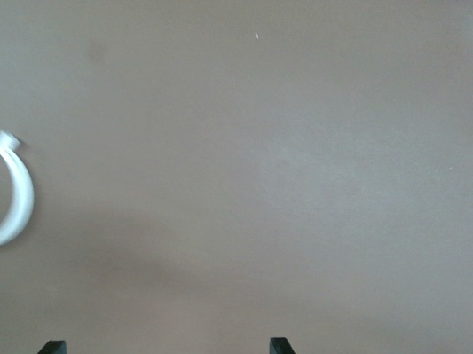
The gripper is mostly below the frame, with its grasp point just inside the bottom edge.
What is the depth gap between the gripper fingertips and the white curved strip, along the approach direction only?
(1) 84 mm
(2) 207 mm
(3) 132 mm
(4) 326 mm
(4)
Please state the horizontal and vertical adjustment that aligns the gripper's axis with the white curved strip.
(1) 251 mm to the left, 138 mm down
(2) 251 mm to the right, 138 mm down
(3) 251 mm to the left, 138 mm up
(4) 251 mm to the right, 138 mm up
(3)
